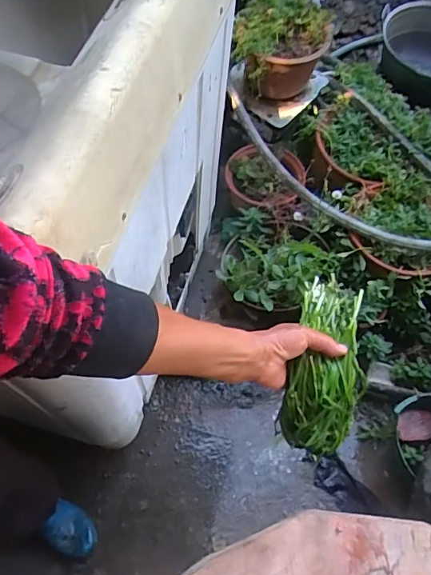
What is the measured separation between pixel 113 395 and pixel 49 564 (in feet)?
1.925

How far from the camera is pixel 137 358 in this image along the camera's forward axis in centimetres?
37.6

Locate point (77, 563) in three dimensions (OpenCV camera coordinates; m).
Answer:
(-0.324, 0.647, 1.070)

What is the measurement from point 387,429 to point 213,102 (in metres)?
0.924

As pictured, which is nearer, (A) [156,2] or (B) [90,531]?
(A) [156,2]

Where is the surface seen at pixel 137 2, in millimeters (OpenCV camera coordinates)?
(-85, -309, 504)

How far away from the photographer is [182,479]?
3.776ft

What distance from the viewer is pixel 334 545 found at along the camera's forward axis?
50.0 centimetres

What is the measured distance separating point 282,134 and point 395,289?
0.596m

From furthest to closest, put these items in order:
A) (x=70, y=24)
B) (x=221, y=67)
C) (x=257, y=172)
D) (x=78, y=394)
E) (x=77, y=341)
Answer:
(x=257, y=172) → (x=70, y=24) → (x=221, y=67) → (x=78, y=394) → (x=77, y=341)

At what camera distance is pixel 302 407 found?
1.711ft

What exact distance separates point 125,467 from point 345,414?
79.4 centimetres

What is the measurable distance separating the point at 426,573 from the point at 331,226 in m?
0.911

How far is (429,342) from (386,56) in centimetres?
107.5

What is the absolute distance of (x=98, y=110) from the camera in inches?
17.23

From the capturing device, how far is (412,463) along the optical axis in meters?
1.105

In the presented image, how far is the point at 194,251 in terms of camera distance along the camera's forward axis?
1.226m

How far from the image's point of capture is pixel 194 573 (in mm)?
478

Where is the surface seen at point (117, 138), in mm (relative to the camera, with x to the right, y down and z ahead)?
(-100, -151, 468)

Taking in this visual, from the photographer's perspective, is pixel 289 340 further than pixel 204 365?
Yes

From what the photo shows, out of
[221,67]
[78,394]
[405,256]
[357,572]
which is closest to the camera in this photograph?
[357,572]

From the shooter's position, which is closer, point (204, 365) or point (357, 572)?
point (204, 365)

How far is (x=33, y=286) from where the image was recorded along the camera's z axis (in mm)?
261
